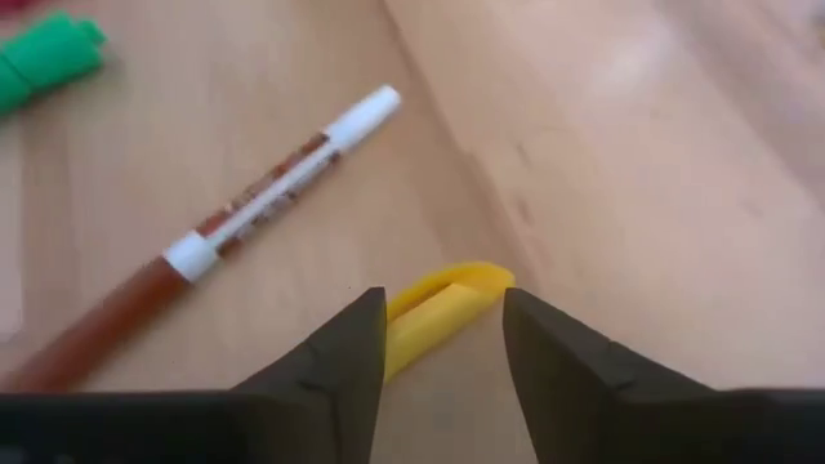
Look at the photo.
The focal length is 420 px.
After rotating the picture a whole turn, is the green marker at (49, 56) on the left or right of the yellow marker at (436, 307)?
Options: left | right
Answer:
left
Rotate this picture by 180°. Which side is the yellow marker at (436, 307) on relative to the green marker at (49, 56), right or left?
Options: left | right
Answer:
left
